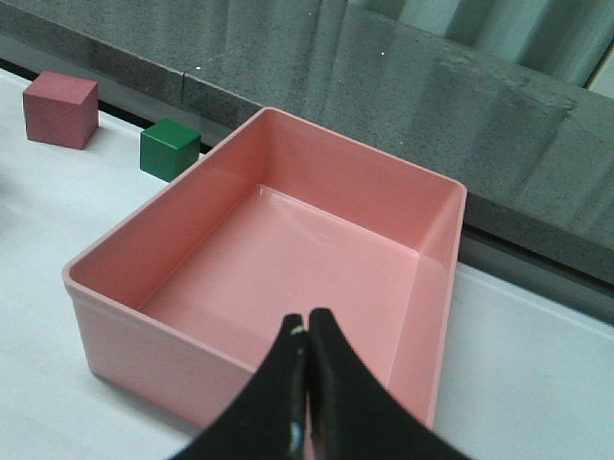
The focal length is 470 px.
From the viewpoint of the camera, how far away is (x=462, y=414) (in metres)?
0.39

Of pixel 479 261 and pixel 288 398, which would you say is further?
pixel 479 261

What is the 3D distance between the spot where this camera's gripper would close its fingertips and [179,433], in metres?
0.25

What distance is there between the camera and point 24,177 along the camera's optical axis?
0.49m

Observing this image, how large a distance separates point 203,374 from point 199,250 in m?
0.19

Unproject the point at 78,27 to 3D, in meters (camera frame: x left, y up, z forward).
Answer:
(0.288, 0.239, 0.586)

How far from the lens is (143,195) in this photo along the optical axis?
1.688 ft

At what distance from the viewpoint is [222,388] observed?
0.936ft

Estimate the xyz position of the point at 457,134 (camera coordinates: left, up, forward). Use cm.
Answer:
(-18.8, 11.0, 60.5)

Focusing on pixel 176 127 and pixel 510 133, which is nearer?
pixel 176 127

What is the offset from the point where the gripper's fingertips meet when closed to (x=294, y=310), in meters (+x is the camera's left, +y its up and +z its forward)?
(0.016, -0.050, 0.310)

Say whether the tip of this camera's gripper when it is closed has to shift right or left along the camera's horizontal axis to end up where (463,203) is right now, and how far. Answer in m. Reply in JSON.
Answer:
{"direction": "right", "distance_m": 0.148}

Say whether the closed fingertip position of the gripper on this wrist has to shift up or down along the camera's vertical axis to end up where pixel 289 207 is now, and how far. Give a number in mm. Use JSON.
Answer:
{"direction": "up", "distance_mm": 47}

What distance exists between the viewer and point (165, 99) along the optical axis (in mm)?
588

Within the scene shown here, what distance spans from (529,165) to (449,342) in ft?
0.86

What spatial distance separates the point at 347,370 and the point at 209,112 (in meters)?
0.54

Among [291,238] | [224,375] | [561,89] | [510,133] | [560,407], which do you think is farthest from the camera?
[561,89]

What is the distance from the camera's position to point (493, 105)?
2.458 ft

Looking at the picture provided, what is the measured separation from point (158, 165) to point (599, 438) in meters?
0.50

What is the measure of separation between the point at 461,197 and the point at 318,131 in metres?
0.16

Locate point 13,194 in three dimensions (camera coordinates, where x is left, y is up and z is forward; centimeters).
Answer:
(29.4, 2.6, 46.9)

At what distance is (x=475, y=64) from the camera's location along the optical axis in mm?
884

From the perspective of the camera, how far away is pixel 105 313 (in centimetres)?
28.5

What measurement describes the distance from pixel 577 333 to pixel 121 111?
0.60 meters

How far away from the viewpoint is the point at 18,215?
1.470 ft

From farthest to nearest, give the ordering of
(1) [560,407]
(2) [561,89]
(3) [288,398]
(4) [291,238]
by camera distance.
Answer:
1. (2) [561,89]
2. (4) [291,238]
3. (1) [560,407]
4. (3) [288,398]
